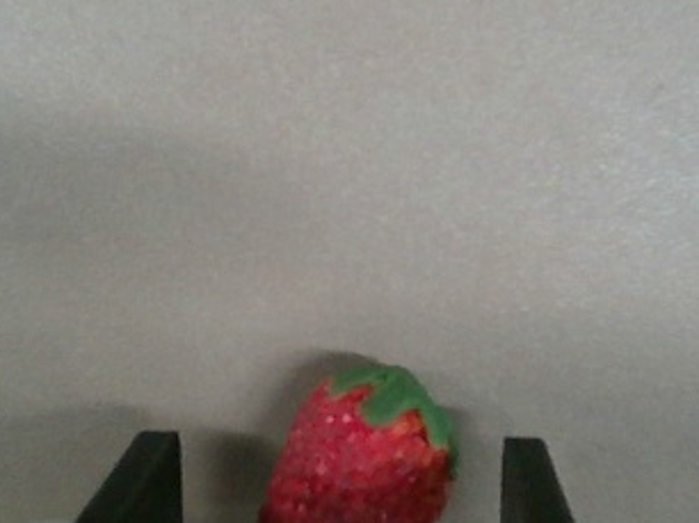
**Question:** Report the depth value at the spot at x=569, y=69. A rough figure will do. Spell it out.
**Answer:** Sixteen centimetres

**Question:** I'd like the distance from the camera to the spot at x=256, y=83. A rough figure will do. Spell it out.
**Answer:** Sixteen centimetres

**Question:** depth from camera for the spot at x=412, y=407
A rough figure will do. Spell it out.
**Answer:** Fifteen centimetres

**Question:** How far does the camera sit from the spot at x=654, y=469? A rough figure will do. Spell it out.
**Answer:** Seventeen centimetres

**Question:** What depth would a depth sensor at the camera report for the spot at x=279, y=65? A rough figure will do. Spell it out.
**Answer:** Sixteen centimetres

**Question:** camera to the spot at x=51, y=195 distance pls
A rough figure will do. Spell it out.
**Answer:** Sixteen centimetres

